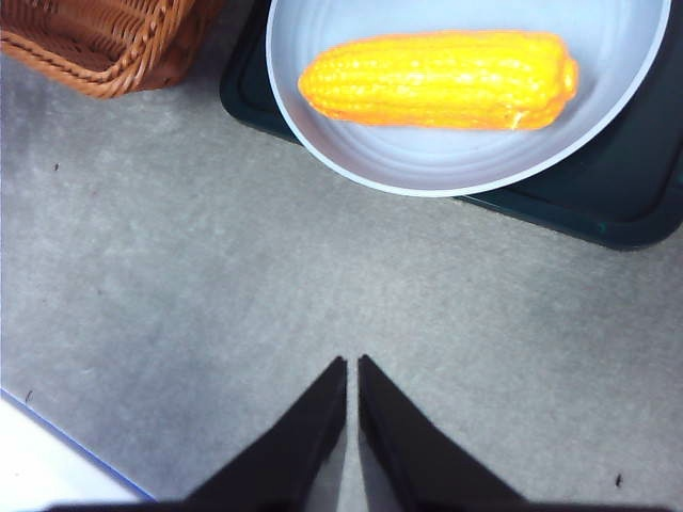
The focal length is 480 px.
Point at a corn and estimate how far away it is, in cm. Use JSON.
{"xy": [446, 79], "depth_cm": 21.7}
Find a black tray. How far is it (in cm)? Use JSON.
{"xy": [613, 196], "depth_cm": 23.0}
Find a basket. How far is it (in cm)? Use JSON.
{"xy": [108, 48], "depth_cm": 33.7}
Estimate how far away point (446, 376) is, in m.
0.24
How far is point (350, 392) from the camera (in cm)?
25.4
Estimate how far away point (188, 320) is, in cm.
29.2
